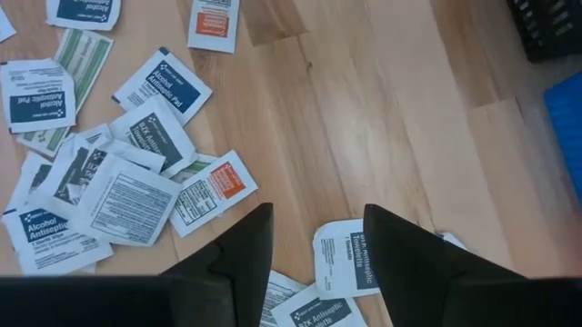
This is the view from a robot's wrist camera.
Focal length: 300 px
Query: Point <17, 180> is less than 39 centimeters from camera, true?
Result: yes
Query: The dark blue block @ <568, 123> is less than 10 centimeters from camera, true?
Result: no
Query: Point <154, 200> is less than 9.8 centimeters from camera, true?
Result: no
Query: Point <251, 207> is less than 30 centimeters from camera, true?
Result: yes
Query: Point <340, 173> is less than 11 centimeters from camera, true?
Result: no
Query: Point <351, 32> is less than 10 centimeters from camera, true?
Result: no
